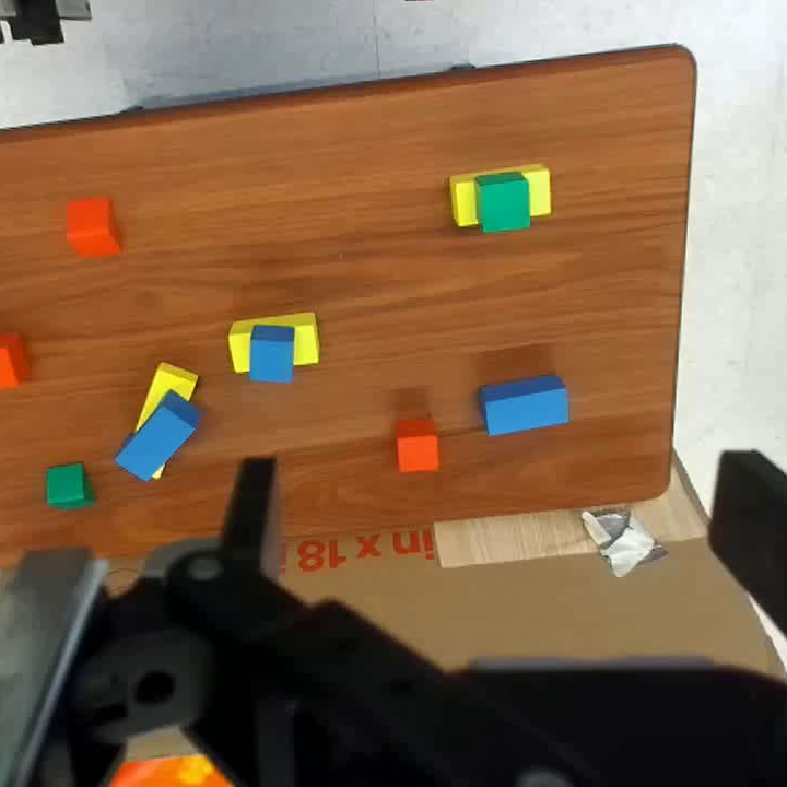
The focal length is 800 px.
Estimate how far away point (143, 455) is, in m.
0.577
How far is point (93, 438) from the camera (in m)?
0.622
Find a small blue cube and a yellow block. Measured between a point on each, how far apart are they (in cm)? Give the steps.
Small blue cube: pixel (273, 337), depth ≈ 52.1 cm
Yellow block: pixel (536, 173), depth ≈ 49.5 cm
Offset in the image plane ≈ 19.2 cm
Depth offset = 52.1 - 49.5 = 2.6 cm
Distance = √(offset in the image plane² + depth offset²) = √(19.2² + 2.6²) = 19.4 cm
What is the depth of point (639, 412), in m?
0.612
